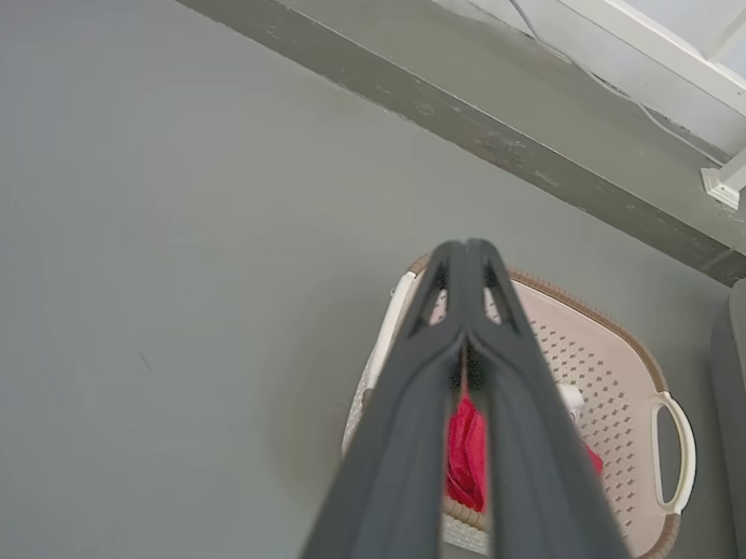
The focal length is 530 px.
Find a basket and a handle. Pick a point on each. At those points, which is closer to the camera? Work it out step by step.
Basket: pixel (598, 357), depth ≈ 55.2 cm
Handle: pixel (675, 505), depth ≈ 42.1 cm
Depths: 42.1 < 55.2
Answer: handle
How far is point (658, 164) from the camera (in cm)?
93.1
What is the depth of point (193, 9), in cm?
74.4
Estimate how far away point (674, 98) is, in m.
1.076
